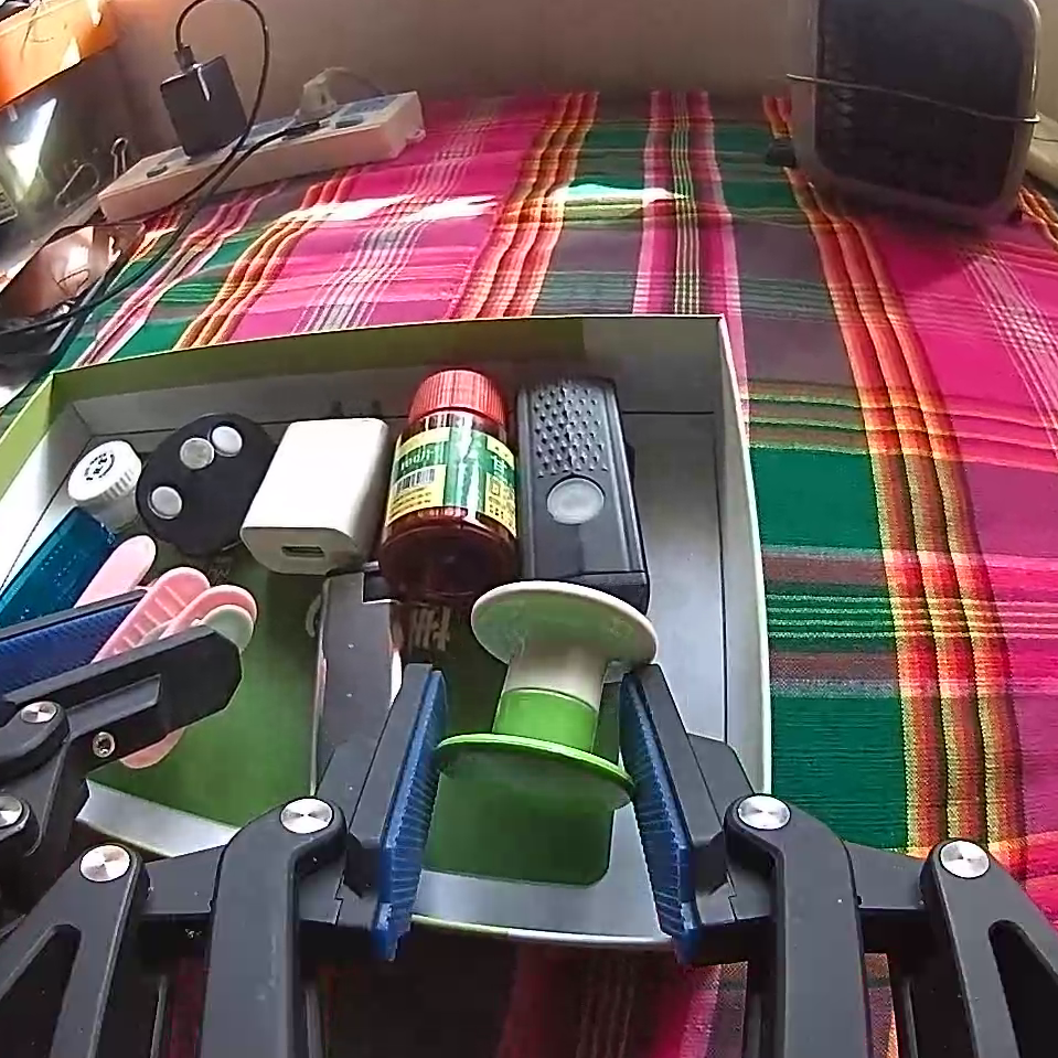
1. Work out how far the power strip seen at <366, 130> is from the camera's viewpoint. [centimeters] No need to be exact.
It's about 36 cm away.
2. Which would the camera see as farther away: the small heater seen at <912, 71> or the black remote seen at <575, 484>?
The small heater.
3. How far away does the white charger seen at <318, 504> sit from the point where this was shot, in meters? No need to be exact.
The depth is 0.16 m.
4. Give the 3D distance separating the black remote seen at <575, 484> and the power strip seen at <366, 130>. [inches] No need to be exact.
Roughly 13 in in a straight line.
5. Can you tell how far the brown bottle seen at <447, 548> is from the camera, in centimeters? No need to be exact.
Its depth is about 14 cm.
